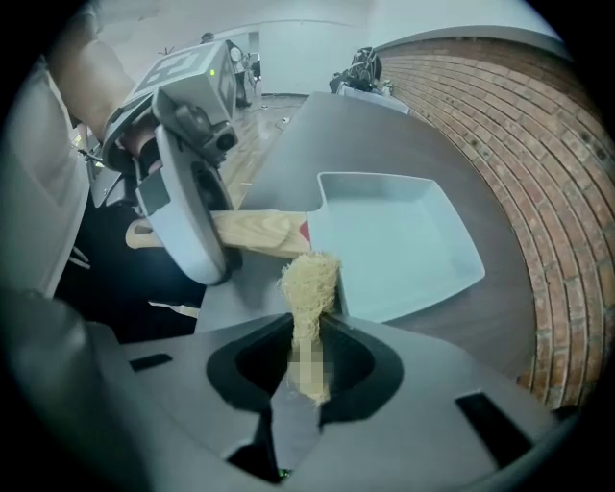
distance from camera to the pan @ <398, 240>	17cm.
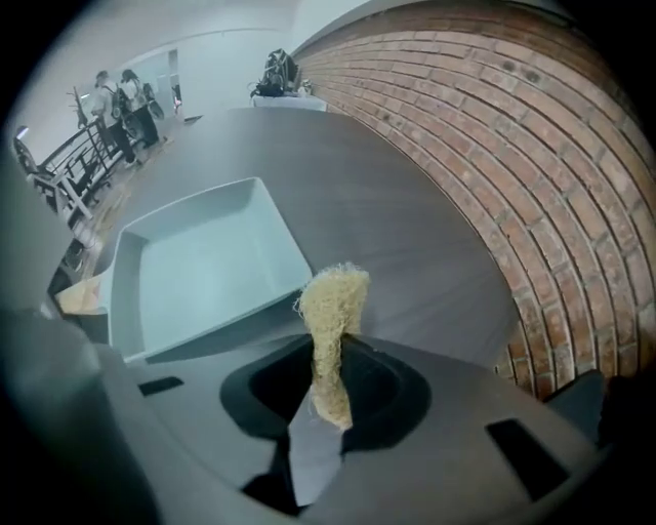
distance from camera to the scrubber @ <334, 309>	10cm.
